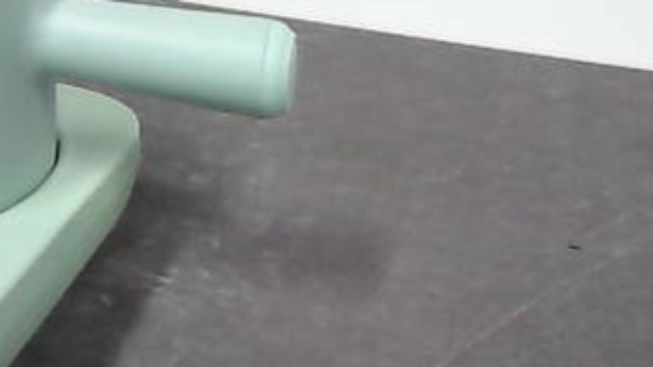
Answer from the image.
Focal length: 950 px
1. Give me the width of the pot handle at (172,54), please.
About 1.1in.
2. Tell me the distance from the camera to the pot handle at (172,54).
About 11.9in.
